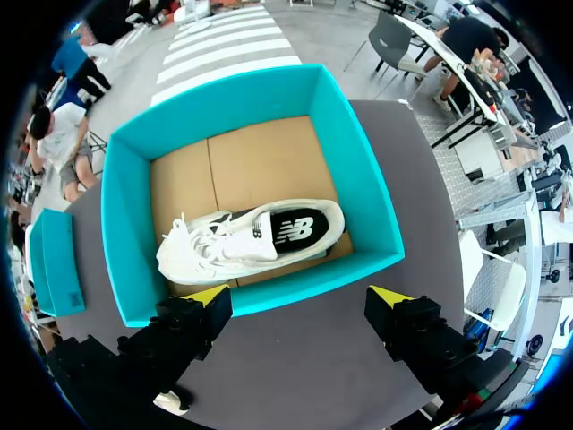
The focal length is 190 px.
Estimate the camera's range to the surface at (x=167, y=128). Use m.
Around 0.235 m
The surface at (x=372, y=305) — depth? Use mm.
Around 99 mm
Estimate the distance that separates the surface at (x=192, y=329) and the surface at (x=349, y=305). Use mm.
Around 307 mm
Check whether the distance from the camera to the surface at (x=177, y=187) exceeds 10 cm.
Yes
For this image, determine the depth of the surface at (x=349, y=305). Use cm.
Around 31.3 cm
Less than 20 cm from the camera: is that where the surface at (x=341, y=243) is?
No
